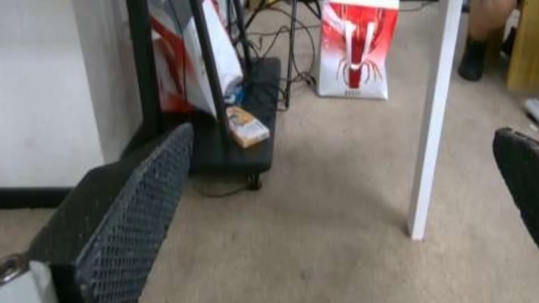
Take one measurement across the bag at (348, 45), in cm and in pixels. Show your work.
Physical size ≈ 26.8 cm
Opposite edges: (321, 44), (389, 48)
Apparent size = √((389 - 321)² + (48 - 44)²) = 68 px
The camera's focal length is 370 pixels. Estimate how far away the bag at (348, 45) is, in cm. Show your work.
Depth = focal length × physical size / apparent size = 370 × 26.8 / 68 = 145.8 cm
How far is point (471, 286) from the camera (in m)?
0.80
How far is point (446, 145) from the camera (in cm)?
126.5
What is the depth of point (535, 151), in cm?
10.2
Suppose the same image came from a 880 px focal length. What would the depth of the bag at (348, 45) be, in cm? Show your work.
Depth = focal length × physical size / apparent size = 880 × 26.8 / 68 = 346.8 cm
